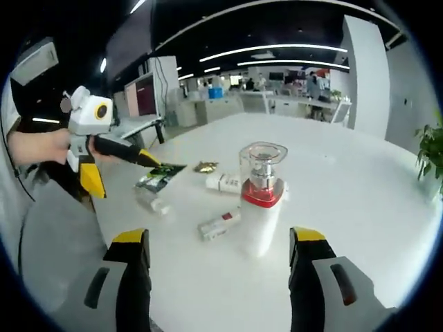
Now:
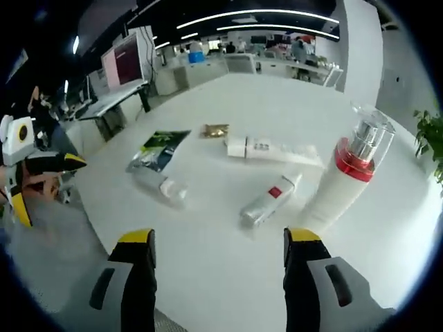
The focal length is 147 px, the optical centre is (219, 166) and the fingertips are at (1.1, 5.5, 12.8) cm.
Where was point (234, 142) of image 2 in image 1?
[212, 177]
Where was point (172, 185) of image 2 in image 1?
[160, 203]
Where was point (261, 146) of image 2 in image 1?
[231, 182]
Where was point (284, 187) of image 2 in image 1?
[236, 213]
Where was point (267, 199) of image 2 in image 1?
[218, 221]
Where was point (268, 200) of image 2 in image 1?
[219, 221]
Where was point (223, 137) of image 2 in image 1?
[210, 173]
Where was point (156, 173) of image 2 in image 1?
[152, 193]
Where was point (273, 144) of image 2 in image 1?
[240, 181]
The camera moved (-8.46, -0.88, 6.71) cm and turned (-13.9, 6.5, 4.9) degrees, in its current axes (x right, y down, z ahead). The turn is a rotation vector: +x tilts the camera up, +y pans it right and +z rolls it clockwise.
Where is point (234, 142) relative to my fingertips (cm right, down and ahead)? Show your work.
Same point in image 1: (212, 177)
Lens distortion: small
Without the rotation = (212, 177) rotated by (13.9, -6.5, -4.9) degrees = (194, 142)
Parallax in x = 194 − 234 = -40 px
Pixels from centre = 194 − 219 = -25 px
Depth = (focal length × move right − pixels from centre × move ahead) / parallax = (147 × (-8.46) − (-25) × 6.71) / (-40) = (-1243.62 − (-167.75)) / (-40) = -1075.87 / (-40) = 26.9 cm
Right of the camera ≈ 2.9 cm
Down from the camera ≈ -4.4 cm
From the fingertips = (right, down, depth) − fingertips = (2.9, -4.4, 26.9) − (1.1, 5.5, 12.8) = (1.8, -9.9, 14.1) cm
Between the fingers? no
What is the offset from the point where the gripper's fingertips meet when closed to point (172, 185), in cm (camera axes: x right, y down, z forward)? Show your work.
Same point in image 1: (160, 203)
Lens distortion: too large to triangulate
Depth by eye ≈ 22.1 cm
Right of the camera ≈ -7.3 cm
Down from the camera ≈ 3.0 cm
From the fingertips = (right, down, depth) − fingertips = (-7.3, 3.0, 22.1) − (1.1, 5.5, 12.8) = (-8.4, -2.5, 9.3) cm
Between the fingers? no
